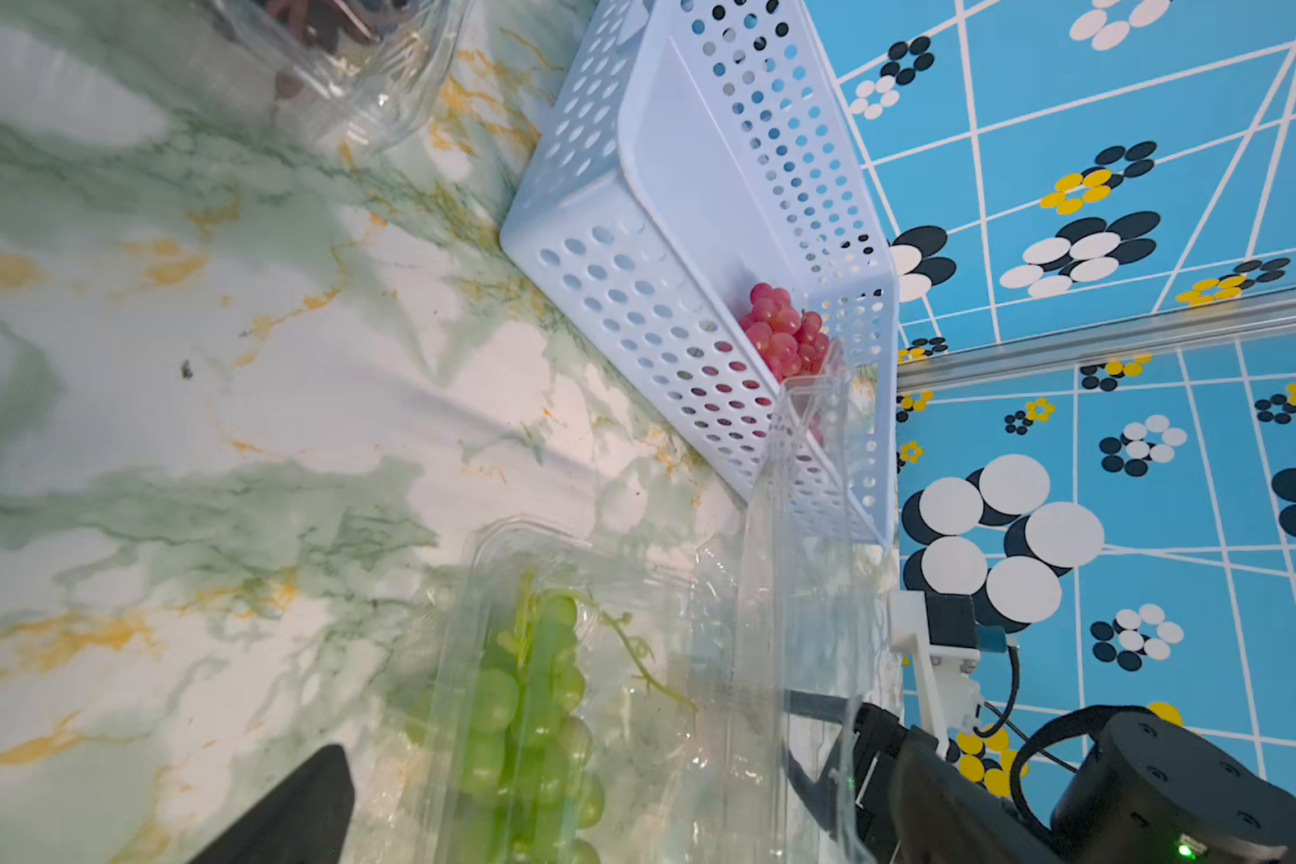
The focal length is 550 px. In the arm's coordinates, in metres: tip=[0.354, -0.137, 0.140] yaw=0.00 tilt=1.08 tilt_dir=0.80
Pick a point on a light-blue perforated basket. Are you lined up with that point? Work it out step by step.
Light-blue perforated basket: pixel (651, 277)
Spot straight below the gripper: (289, 694)
Error right in the picture ≈ 0.094 m
Error up in the picture ≈ 0.147 m
Picture right, in the arm's axes = (cos(yaw), sin(yaw)) = (cos(0.00), sin(0.00)) = (1.000, 0.000)
Picture up, in the arm's axes = (-sin(yaw), cos(yaw)) = (0.000, 1.000)
Move = error right × picture right + error up × picture up = 0.094 × (1.000, 0.000) + 0.147 × (0.000, 1.000) = (0.094, 0.147) m
Target = tip + move = (0.354, -0.137) + (0.094, 0.147) = (0.448, 0.010) m
Distance to move = √(0.094² + 0.147²) = 0.174 m
Lined up (within 0.02 m)? 0.174 ≥ 0.02, so no
